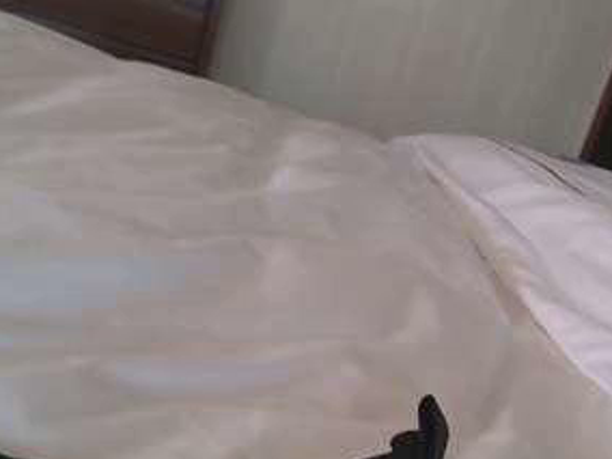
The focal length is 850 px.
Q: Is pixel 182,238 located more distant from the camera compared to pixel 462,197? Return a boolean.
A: false
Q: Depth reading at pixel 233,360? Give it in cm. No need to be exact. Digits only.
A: 49
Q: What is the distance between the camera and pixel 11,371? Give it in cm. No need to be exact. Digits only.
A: 41
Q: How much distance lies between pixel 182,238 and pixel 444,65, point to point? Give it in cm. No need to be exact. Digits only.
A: 285
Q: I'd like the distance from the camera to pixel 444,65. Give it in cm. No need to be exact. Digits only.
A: 334
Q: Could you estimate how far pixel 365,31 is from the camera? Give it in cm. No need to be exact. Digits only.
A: 331
